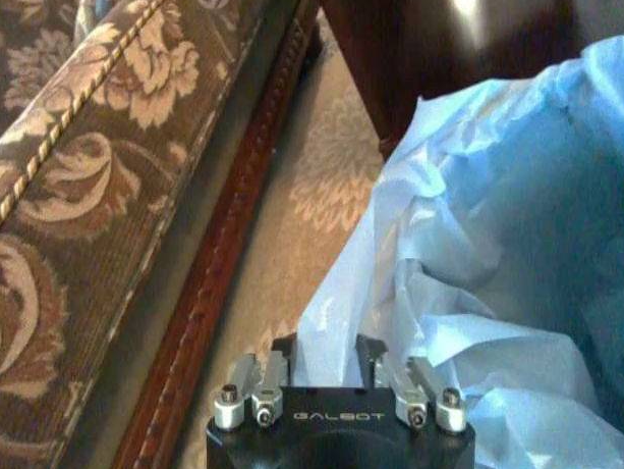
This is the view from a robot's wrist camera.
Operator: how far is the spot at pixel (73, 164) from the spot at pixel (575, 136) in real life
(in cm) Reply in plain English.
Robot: The spot at pixel (73, 164) lies at a distance from the spot at pixel (575, 136) of about 56.4 centimetres.
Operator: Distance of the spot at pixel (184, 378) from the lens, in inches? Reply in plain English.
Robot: From the viewpoint of this photo, the spot at pixel (184, 378) is 23.9 inches away.
